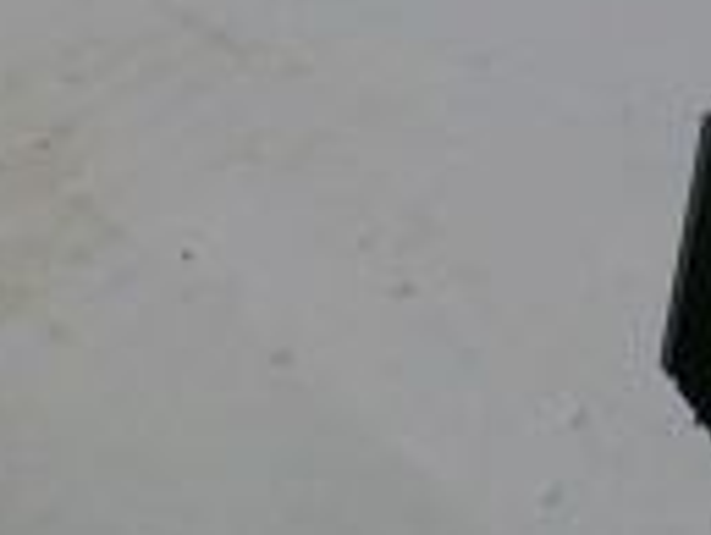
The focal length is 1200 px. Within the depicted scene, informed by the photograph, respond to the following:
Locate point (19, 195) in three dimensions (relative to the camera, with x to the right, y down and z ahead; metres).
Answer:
(-0.072, -0.015, 0.249)

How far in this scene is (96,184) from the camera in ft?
0.838

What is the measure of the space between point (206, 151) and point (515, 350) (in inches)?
3.22

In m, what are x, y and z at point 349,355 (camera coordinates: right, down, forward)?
(-0.002, 0.017, 0.232)

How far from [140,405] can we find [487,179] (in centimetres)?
10.2

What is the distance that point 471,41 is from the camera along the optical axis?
317 mm

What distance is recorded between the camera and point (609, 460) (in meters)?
0.225

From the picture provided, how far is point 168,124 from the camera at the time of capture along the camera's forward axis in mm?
274

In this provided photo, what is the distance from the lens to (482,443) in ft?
0.731

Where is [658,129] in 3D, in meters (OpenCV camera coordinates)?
(0.071, -0.033, 0.301)

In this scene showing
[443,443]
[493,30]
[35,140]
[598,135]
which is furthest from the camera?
[493,30]

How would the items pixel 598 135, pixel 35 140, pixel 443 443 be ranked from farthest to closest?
pixel 598 135
pixel 35 140
pixel 443 443

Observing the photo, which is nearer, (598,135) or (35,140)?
(35,140)

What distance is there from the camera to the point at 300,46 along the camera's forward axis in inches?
12.00

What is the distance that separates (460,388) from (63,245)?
0.275ft

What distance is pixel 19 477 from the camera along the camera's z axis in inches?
7.85

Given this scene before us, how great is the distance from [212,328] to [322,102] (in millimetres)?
80

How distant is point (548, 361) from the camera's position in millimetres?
240

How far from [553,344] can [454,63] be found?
0.094 metres

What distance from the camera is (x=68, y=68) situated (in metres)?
0.283

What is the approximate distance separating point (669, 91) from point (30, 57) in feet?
0.520

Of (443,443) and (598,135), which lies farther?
(598,135)
